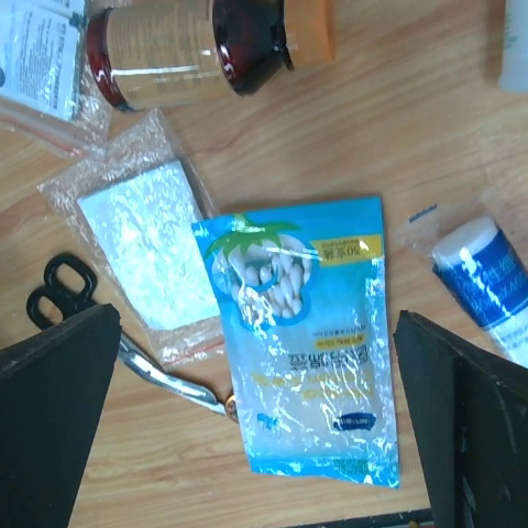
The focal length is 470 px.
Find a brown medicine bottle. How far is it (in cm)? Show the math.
Position in the image: (179, 52)
Opposite edges: (89, 63), (334, 27)
Span in the image = √((334 - 89)² + (63 - 27)²) = 248 px
Real span ≈ 10.1 cm
Depth = focal length × real span / span in the image = 470 × 10.1 / 248 = 19.1 cm
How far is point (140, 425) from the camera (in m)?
0.325
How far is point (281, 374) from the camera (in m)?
0.260
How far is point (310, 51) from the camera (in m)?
0.182
